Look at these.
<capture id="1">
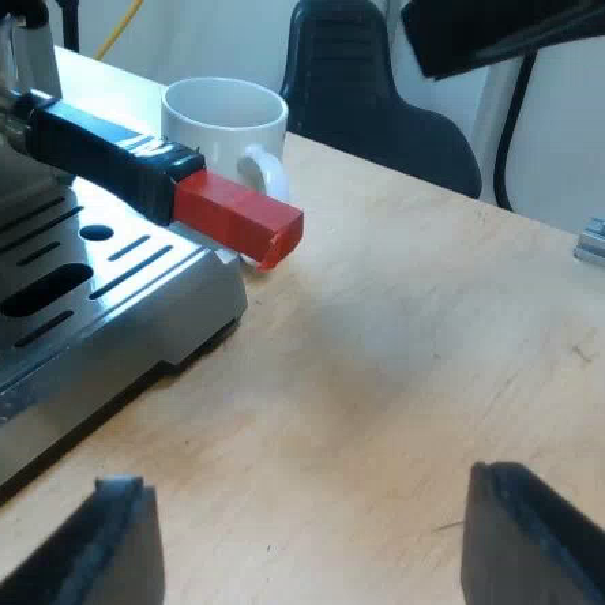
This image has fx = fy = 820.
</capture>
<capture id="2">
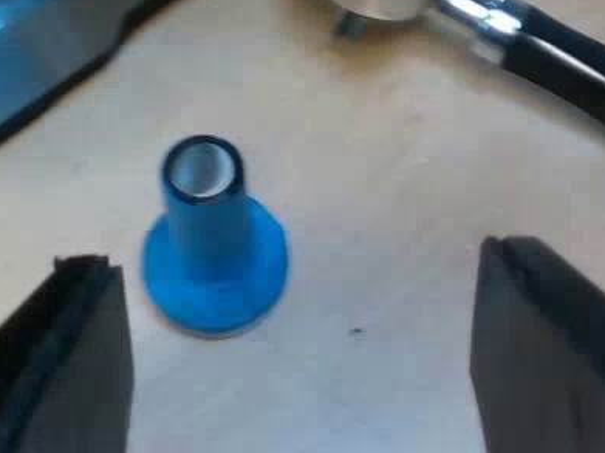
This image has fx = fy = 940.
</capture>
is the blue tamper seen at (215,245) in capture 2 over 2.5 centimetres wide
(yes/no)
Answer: yes
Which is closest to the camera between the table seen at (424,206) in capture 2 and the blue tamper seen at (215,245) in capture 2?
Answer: blue tamper
